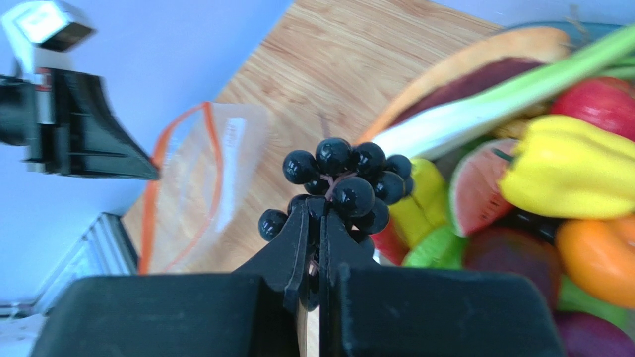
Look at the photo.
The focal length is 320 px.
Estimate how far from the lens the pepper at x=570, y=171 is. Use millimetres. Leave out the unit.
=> 234
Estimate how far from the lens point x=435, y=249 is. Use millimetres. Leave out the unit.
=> 317
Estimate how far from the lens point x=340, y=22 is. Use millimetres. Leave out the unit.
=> 595
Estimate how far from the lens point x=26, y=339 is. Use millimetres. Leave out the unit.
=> 418
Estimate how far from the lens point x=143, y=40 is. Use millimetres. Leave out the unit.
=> 592
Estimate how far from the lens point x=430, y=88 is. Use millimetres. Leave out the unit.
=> 356
